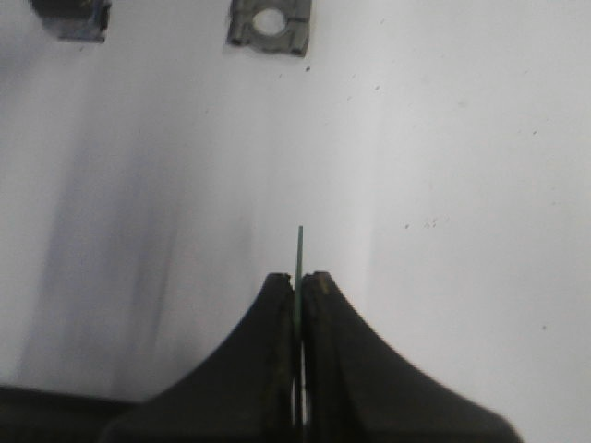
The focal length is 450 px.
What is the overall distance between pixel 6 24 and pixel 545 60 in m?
0.365

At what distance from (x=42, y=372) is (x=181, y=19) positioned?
0.238 metres

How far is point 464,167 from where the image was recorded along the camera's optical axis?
0.287m

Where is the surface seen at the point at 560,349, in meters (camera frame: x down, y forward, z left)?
(0.085, 0.262, -0.151)

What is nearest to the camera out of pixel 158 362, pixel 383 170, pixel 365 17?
pixel 158 362

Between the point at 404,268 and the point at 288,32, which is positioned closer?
the point at 404,268

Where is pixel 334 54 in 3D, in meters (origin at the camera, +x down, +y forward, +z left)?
(-0.099, 0.306, -0.026)

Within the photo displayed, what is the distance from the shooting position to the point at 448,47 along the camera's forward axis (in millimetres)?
306

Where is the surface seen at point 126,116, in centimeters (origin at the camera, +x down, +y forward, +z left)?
(-5.5, 29.8, 11.1)

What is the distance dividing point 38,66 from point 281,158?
17.5 centimetres

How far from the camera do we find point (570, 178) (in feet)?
0.933

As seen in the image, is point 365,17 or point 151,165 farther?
point 365,17

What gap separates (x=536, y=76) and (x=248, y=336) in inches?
11.51

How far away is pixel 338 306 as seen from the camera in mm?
98

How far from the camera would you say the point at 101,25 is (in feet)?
0.996

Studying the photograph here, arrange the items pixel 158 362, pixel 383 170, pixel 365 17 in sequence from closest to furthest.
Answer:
pixel 158 362, pixel 383 170, pixel 365 17

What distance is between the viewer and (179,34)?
31.0 centimetres

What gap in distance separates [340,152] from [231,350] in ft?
0.730

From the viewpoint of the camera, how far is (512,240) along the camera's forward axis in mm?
276

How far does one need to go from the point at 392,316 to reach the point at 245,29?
20.4 centimetres

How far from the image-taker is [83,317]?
26.9cm

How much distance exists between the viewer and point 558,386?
0.258 meters
